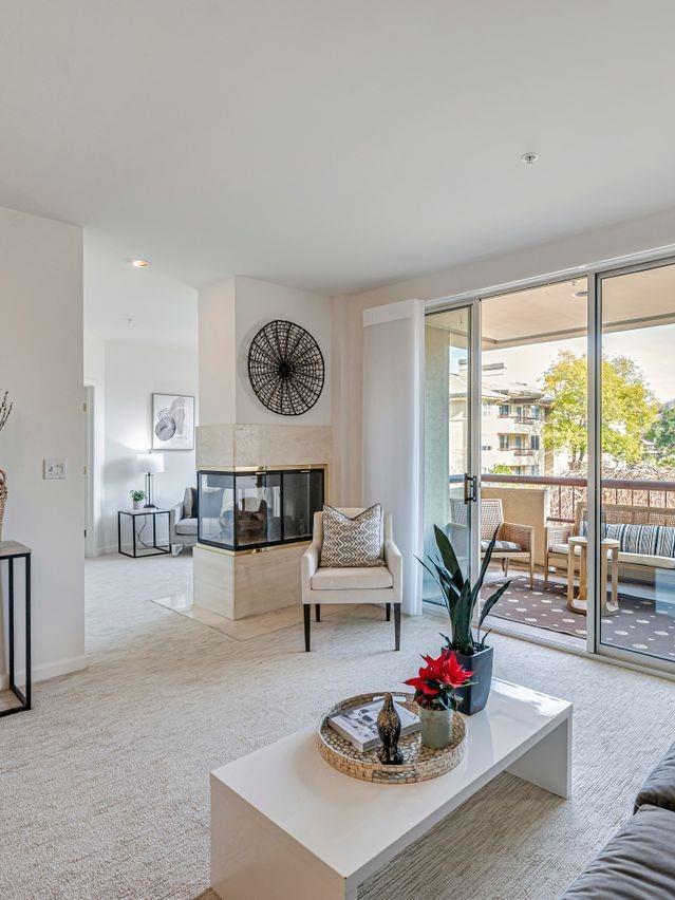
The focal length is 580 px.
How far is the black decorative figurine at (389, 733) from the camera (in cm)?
162.4
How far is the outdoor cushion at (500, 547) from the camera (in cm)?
509.4
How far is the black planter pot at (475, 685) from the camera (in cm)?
194.3
